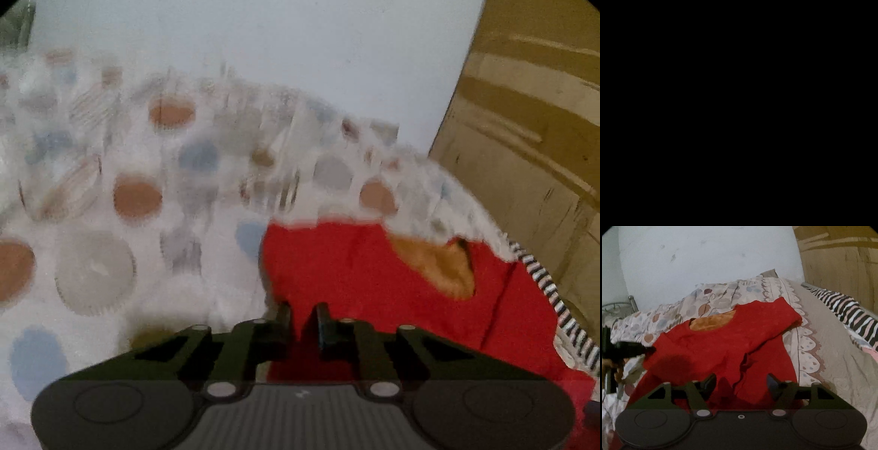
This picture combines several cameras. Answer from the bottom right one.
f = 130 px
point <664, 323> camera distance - 538 mm.
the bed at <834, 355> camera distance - 181 mm.
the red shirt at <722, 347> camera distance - 260 mm.
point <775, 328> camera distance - 268 mm.
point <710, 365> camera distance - 212 mm.
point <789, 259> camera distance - 1097 mm.
